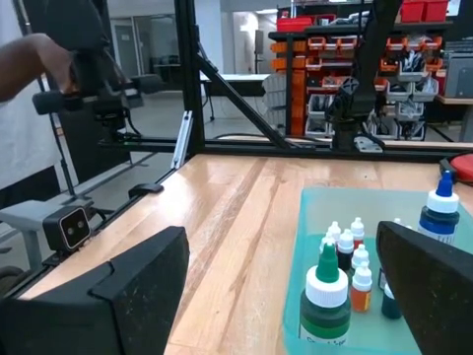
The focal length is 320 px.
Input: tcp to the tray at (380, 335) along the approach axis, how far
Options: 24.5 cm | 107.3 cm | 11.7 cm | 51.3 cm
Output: 11.7 cm
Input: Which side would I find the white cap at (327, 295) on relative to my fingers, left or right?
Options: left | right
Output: right
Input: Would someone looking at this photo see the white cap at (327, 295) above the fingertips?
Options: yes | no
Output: no
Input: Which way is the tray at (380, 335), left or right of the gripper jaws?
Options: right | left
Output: right
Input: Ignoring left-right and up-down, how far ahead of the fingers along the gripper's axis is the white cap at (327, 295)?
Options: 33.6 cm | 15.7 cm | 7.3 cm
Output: 7.3 cm
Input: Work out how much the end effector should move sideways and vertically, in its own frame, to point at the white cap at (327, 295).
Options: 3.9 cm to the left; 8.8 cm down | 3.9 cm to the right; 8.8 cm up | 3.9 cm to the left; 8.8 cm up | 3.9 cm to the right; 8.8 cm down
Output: 3.9 cm to the right; 8.8 cm down
